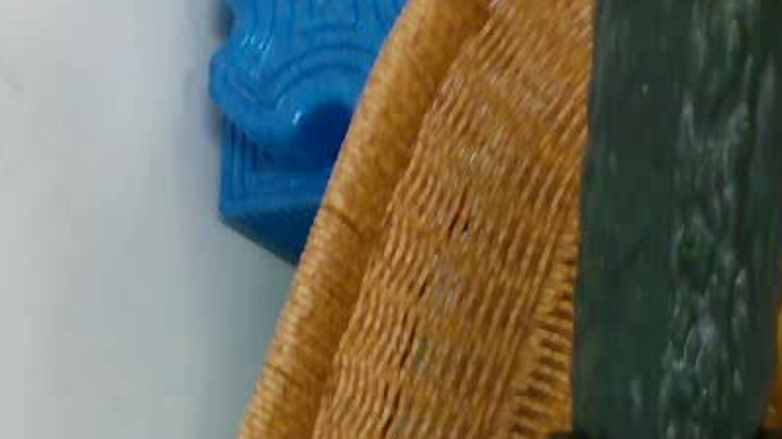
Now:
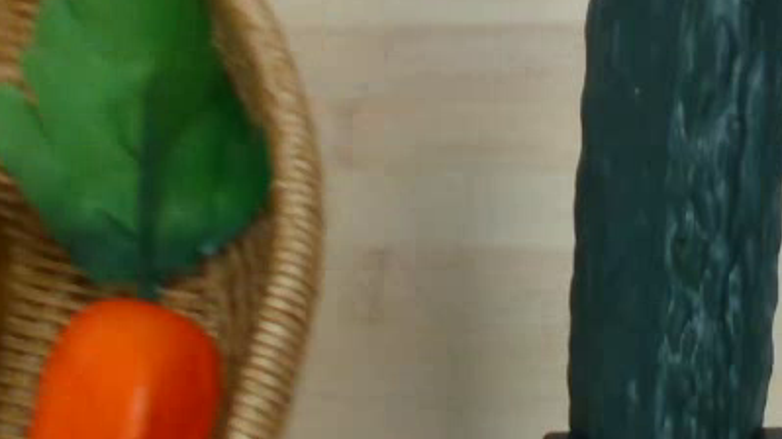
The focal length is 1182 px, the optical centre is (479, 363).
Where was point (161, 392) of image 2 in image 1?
out of view
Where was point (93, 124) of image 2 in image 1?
out of view
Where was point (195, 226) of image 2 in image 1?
out of view
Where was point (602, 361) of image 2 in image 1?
moved
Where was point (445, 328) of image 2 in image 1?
out of view
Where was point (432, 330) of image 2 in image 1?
out of view
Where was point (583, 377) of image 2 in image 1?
moved
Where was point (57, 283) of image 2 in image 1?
out of view
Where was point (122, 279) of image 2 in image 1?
out of view
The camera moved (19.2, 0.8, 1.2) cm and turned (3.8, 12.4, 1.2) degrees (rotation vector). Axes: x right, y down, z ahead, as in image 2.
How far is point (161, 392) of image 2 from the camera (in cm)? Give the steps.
In image 1: out of view, so can't triangulate
Depth ≈ 30.1 cm
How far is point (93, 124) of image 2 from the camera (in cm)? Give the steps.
In image 1: out of view, so can't triangulate
Depth ≈ 30.0 cm
